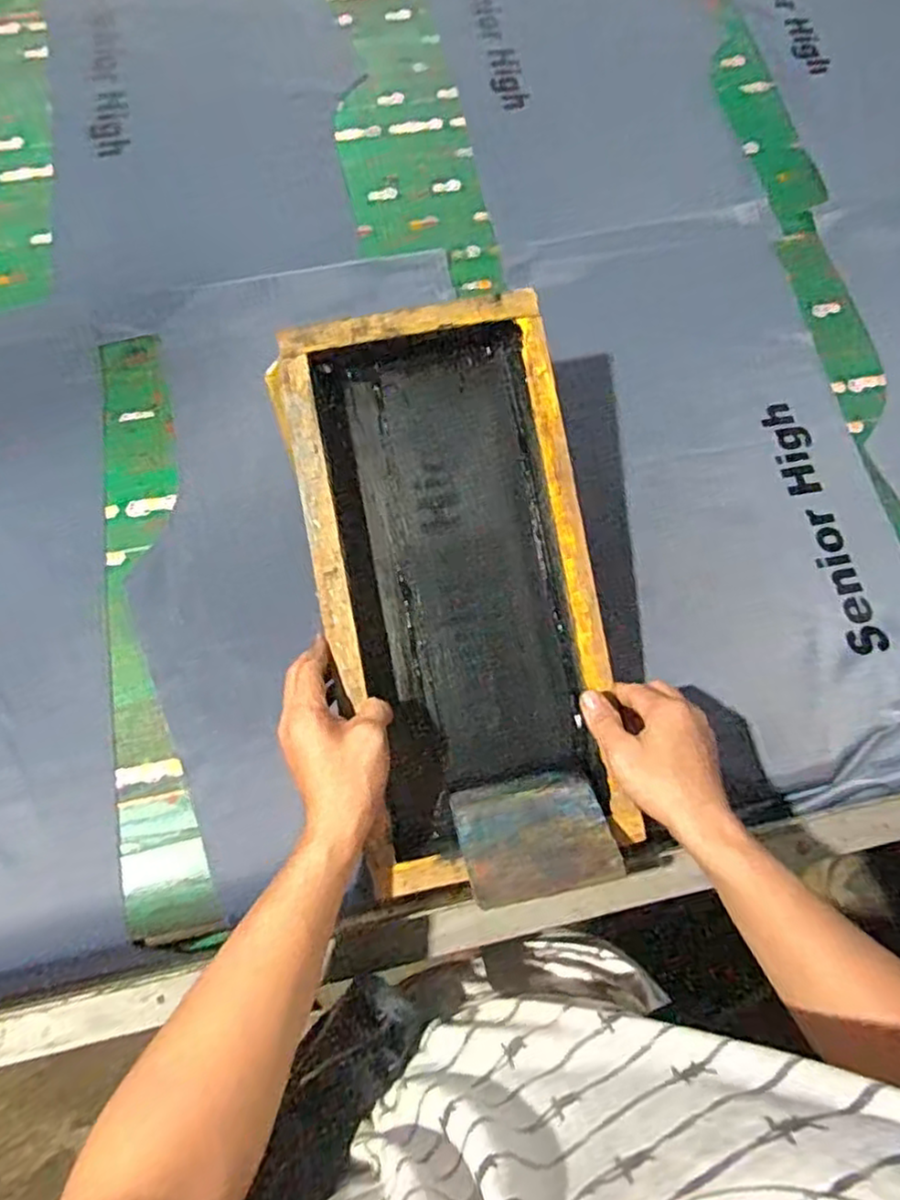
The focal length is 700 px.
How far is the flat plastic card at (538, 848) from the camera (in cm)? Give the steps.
Endpoints: (461, 854), (606, 819)
Real size ≈ 11.0 cm
Size in pixels = √((606 - 461)² + (854 - 819)²) = 149 px
Distance from the camera = focal length × real size / size in pixels = 700 × 11.0 / 149 = 51.7 cm
